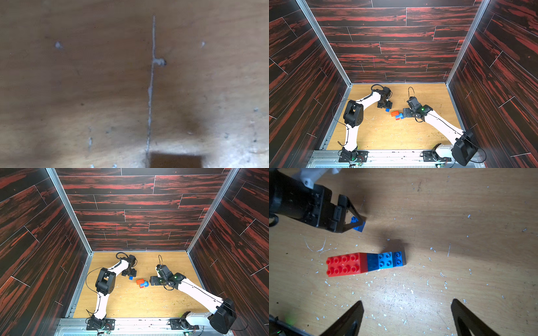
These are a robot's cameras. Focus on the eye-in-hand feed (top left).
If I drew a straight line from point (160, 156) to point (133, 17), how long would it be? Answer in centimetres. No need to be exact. 6 cm
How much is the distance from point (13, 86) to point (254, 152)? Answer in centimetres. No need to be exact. 12 cm
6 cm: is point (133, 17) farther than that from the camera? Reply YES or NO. YES
